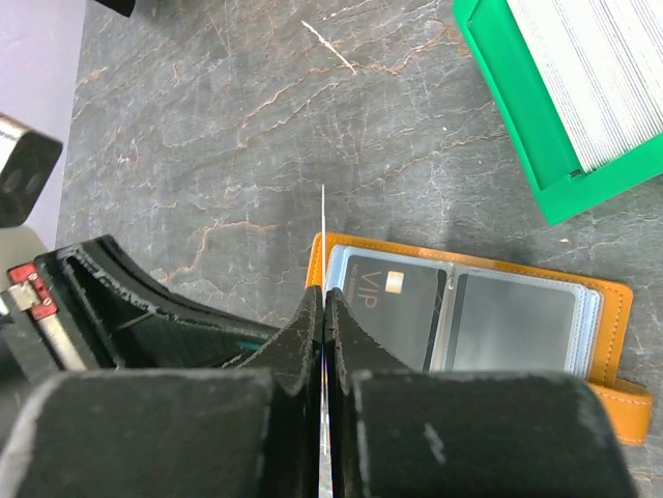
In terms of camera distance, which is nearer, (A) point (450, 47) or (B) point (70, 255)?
(B) point (70, 255)

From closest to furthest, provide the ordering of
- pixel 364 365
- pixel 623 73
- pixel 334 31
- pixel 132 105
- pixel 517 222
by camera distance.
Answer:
pixel 364 365 → pixel 623 73 → pixel 517 222 → pixel 334 31 → pixel 132 105

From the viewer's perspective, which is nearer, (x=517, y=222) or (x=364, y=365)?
(x=364, y=365)

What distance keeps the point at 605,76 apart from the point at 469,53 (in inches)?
3.86

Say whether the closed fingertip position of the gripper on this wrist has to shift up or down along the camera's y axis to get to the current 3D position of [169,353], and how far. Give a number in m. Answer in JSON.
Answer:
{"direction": "down", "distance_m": 0.028}

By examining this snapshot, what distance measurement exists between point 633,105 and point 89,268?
0.681 ft

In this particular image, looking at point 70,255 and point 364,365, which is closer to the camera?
point 364,365

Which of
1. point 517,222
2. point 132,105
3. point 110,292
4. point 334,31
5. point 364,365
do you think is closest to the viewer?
point 364,365

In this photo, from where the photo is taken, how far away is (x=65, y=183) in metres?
0.484

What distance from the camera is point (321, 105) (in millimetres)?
280

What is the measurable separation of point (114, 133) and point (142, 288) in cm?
32.5

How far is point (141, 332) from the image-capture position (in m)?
0.175

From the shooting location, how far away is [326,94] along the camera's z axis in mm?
278

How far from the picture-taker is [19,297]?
14.2 cm

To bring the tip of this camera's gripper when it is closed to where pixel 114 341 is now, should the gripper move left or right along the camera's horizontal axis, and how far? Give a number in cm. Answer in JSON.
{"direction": "left", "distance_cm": 8.5}

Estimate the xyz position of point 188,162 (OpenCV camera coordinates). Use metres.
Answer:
(-0.125, -0.078, 0.358)

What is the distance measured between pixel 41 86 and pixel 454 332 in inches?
22.25

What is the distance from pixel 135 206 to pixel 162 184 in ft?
0.151

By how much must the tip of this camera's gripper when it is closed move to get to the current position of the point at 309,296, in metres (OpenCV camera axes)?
(-0.005, -0.002, -0.012)

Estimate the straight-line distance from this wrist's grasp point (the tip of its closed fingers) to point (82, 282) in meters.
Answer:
0.096

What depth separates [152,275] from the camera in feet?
1.236

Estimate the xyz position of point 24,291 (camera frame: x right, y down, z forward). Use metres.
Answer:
(-0.109, 0.014, 0.143)

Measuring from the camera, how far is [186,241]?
35.3 centimetres

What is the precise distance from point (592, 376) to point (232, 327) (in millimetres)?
159

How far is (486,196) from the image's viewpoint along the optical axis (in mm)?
217

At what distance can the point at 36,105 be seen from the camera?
0.494 m

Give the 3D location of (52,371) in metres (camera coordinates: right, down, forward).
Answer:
(-0.101, 0.044, 0.147)
